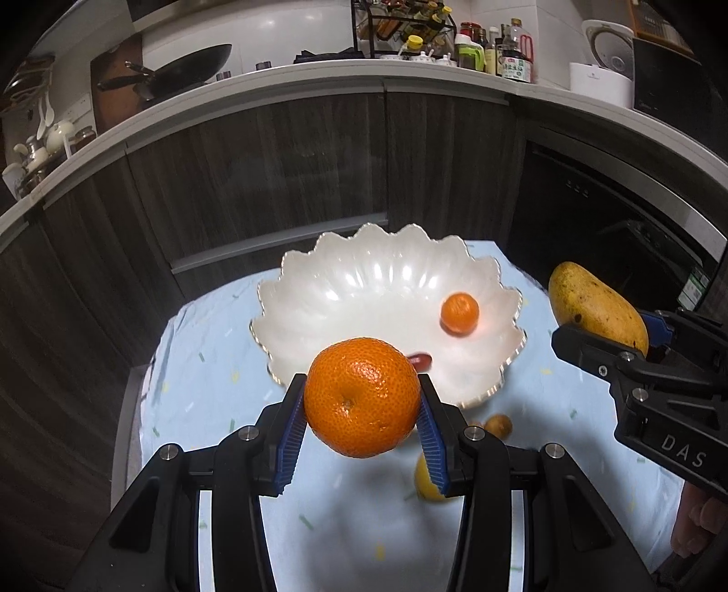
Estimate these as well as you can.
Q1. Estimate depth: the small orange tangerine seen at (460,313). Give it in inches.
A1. 11.5 inches

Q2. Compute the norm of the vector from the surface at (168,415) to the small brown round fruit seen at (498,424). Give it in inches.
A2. 13.3 inches

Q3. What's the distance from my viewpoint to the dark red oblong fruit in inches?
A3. 10.7 inches

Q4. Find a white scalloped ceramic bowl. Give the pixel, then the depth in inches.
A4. (364,283), 14.9 inches

